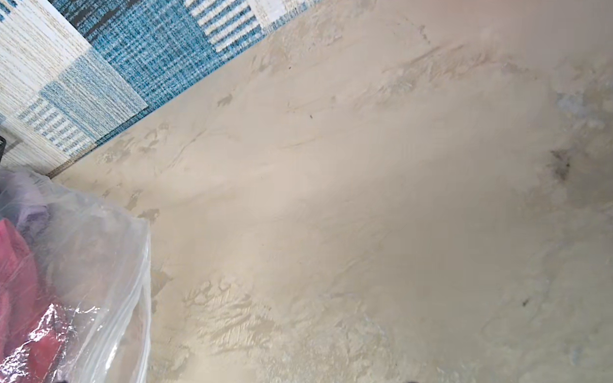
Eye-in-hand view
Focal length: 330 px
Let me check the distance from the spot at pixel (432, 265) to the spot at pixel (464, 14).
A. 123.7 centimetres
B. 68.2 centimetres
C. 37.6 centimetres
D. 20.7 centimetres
D
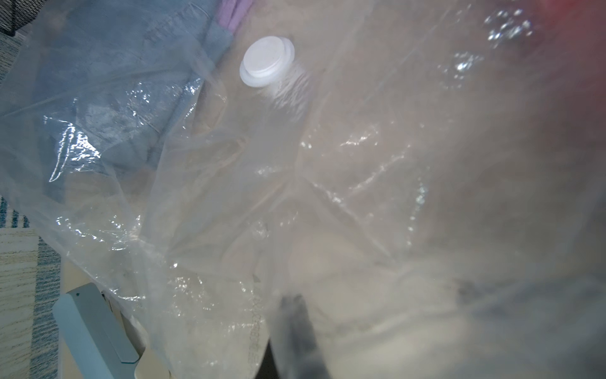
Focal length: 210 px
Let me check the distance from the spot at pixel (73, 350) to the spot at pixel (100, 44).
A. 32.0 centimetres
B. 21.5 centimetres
A
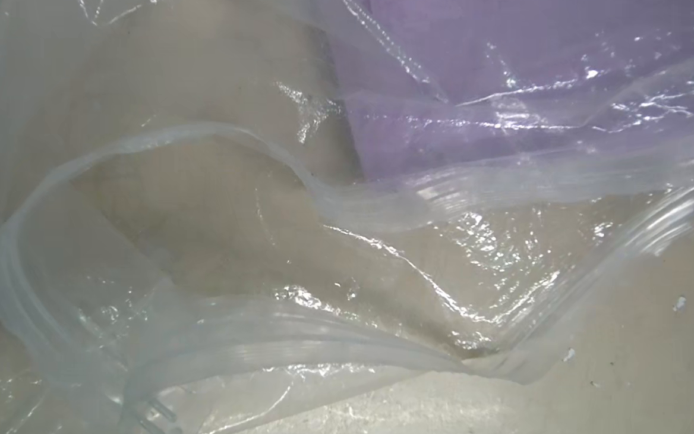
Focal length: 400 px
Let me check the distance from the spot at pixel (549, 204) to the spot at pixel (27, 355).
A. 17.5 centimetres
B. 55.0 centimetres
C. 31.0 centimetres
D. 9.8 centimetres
C
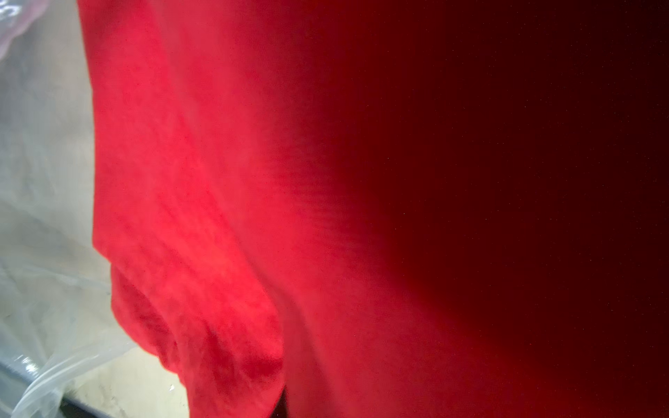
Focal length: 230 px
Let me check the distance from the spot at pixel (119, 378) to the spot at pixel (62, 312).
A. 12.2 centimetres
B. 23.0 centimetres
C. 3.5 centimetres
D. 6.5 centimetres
A
